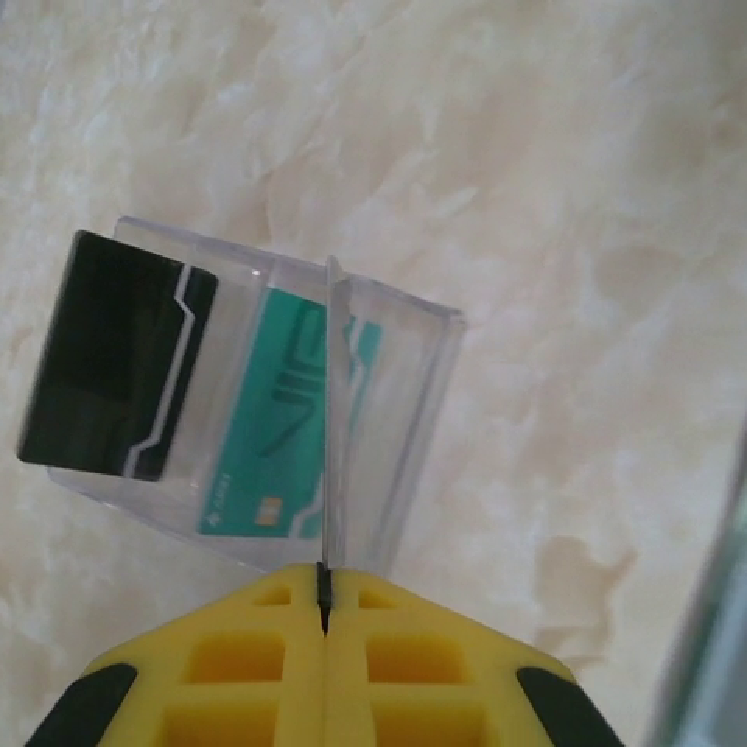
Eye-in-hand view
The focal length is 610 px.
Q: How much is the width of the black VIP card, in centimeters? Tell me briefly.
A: I'd put it at 5.0 centimetres.
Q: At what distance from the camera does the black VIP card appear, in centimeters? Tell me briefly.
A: It's 22.4 centimetres away.
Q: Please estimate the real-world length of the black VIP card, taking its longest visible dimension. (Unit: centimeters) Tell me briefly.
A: Maybe 8.5 centimetres.
